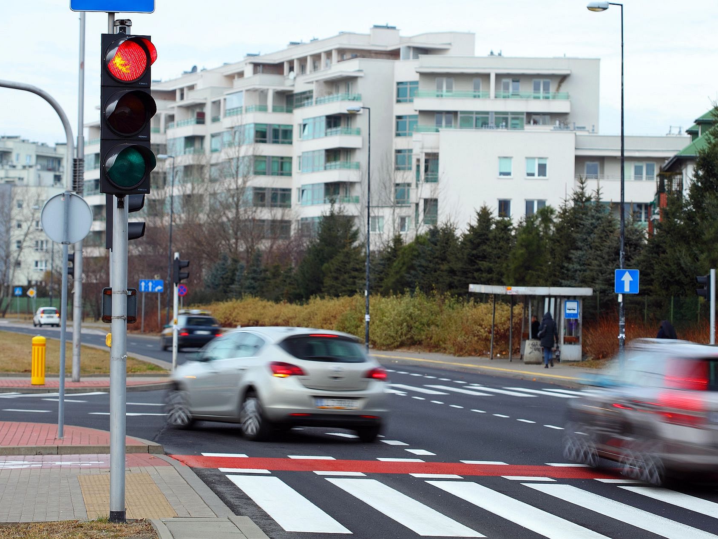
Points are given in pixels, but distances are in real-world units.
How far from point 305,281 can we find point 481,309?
27572 mm

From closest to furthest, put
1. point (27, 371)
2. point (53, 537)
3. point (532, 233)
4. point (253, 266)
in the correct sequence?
point (53, 537) → point (27, 371) → point (532, 233) → point (253, 266)

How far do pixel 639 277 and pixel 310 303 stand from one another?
23.8 m

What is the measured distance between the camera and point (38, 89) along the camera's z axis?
18940mm

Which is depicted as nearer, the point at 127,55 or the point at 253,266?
the point at 127,55

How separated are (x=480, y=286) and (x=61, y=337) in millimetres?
24336

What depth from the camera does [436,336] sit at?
146ft

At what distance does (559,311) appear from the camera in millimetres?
36116

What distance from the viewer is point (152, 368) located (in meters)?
30.7

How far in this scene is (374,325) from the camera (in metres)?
48.3

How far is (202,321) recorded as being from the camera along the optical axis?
143 feet

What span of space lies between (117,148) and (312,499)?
400cm

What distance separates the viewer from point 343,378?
46.3 feet

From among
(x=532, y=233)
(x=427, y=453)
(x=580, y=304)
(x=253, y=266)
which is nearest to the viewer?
(x=427, y=453)

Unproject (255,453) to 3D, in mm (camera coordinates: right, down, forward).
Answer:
(-1287, 2285, 13217)

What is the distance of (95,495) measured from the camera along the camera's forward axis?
30.4 feet

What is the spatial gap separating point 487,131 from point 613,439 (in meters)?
65.2

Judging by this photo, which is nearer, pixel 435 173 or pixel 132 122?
pixel 132 122

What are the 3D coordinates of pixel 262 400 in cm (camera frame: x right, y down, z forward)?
(-127, 173, 1401)

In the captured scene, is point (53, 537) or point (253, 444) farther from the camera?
point (253, 444)

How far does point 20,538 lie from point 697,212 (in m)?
34.1

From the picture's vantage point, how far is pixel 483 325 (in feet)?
133

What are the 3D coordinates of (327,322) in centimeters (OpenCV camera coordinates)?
(-164, 271, 5468)
